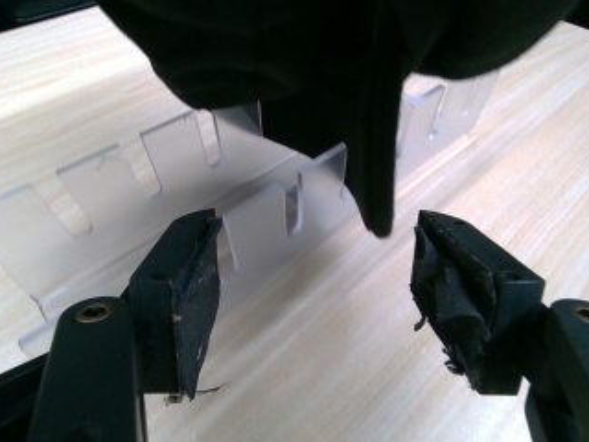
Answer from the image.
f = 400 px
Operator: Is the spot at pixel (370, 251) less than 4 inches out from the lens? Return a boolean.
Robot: False
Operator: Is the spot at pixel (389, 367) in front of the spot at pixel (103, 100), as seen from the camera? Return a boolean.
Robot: True
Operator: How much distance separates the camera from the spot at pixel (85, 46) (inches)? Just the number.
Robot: 14.7
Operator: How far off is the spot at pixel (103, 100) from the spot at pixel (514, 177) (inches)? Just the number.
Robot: 12.5
